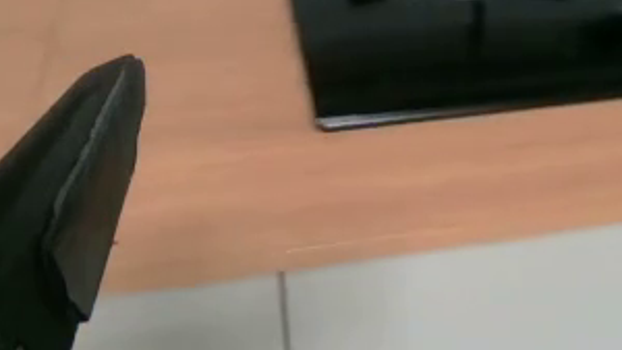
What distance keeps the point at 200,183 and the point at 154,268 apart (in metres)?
0.06

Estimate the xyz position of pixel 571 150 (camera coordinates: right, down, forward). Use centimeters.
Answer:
(16.7, -1.6, 42.5)

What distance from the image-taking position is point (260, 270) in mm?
386

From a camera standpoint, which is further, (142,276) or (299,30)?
(299,30)

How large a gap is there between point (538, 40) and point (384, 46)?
4.60 inches

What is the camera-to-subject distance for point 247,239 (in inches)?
15.20

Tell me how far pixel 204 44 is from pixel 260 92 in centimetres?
6.7

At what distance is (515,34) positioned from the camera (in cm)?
49.5

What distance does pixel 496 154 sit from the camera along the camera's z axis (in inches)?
16.72

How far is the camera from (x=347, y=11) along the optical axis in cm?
51.1

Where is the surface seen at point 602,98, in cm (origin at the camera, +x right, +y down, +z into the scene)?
(20.1, -5.3, 45.2)

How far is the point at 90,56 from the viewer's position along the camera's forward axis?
0.48 meters

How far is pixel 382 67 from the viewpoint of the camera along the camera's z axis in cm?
47.1

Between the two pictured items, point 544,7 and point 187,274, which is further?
point 544,7

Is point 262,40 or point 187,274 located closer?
point 187,274

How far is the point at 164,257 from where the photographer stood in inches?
15.03

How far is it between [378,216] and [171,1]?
0.830 feet

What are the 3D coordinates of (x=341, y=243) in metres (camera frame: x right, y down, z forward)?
(0.018, 0.038, 0.390)

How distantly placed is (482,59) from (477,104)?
0.05 m

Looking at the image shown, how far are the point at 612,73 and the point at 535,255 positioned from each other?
6.00 inches

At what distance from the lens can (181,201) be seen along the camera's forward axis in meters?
0.40
